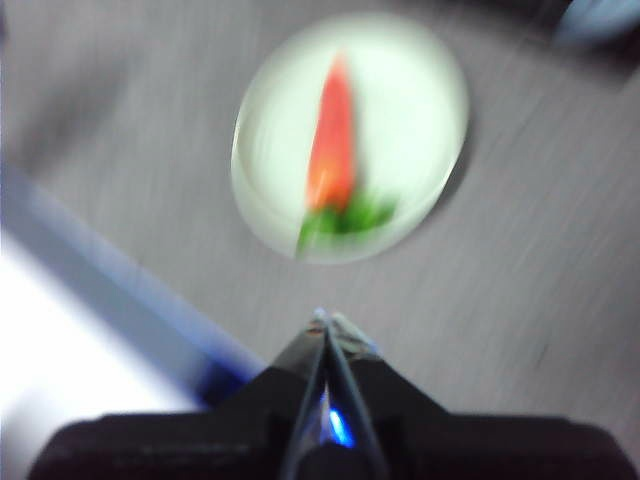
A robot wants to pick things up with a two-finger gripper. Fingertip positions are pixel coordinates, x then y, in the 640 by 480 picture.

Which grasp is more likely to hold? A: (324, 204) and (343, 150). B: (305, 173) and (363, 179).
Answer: B

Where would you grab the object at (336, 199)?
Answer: [[307, 150], [366, 152]]

